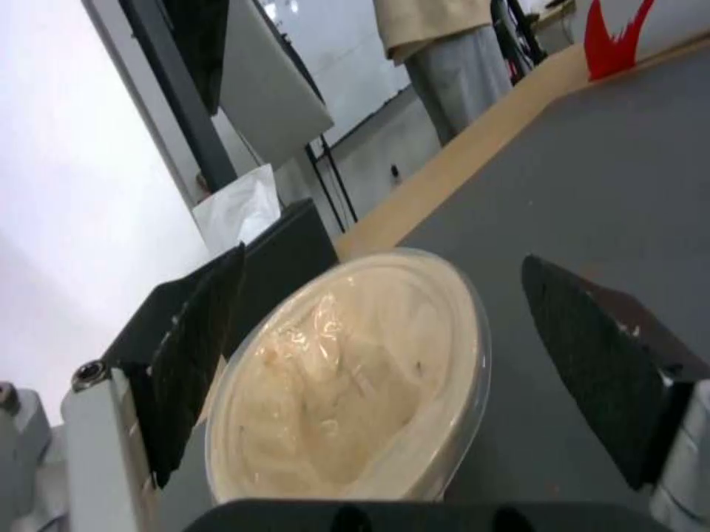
What depth does the camera see the bowl at (355, 385) at in m? No need to be exact. Number only. Answer: 0.25
Camera-to-point at (291, 88) range in m? No need to be exact. Number only. Answer: 1.64
Estimate how far the bowl at (355, 385) lies from the point at (485, 480) in the physical scene. [m] No need to be exact. Number only. Answer: 0.10
Please determine whether the point at (124, 419) is closer to the camera than the point at (82, 339). Answer: yes
How far away does the point at (2, 271) sit from the point where this was shot in m? No need to be exact. Number only. Answer: 0.53
distance from camera to the point at (387, 399) in m? No need to be exact. Number only. Answer: 0.23
Is the point at (574, 488) nearer the camera than the point at (485, 480), or is it the reverse? Answer: point at (574, 488)
